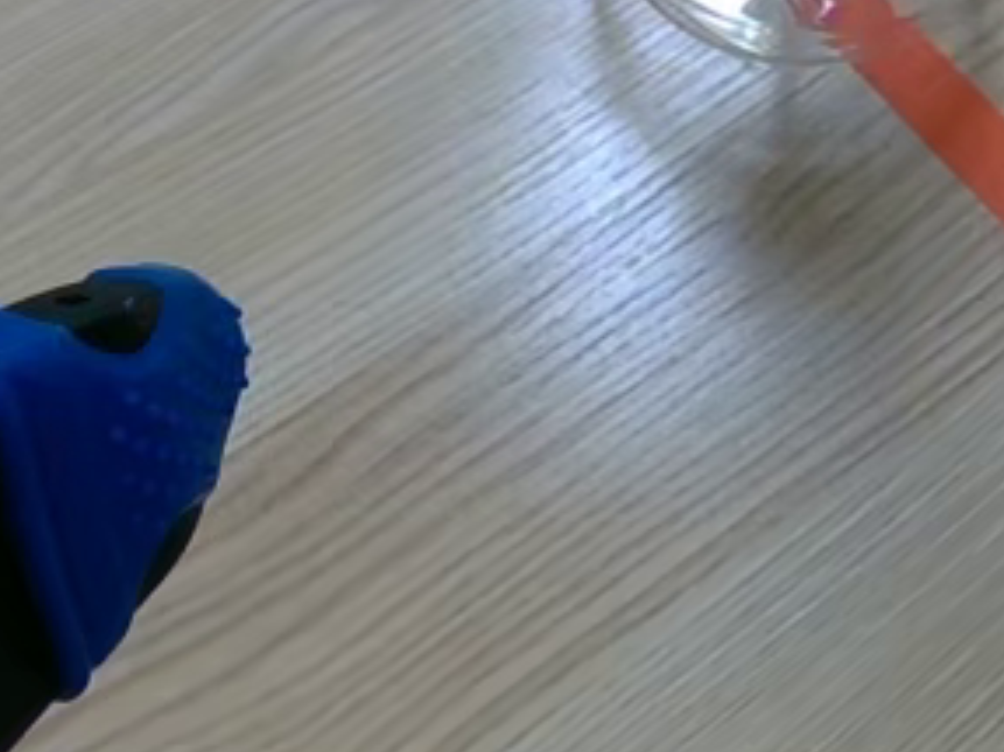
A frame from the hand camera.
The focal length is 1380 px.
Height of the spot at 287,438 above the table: 0.0 centimetres
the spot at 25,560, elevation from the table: 18.5 centimetres
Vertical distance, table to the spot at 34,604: 18.2 centimetres
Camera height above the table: 27.4 centimetres
